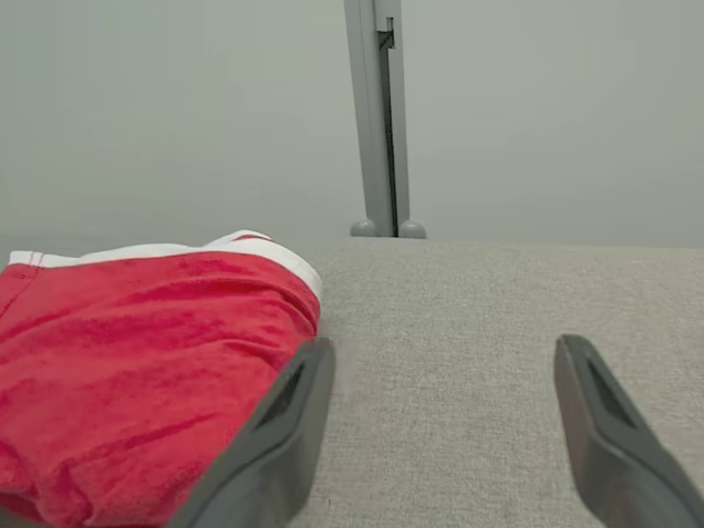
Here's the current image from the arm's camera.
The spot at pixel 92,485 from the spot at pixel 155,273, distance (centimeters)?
11.2 cm
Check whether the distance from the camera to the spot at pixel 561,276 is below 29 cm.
no
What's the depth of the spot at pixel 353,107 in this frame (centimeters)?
73.2 cm
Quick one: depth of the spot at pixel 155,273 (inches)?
11.3 in
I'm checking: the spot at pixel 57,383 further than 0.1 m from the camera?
yes
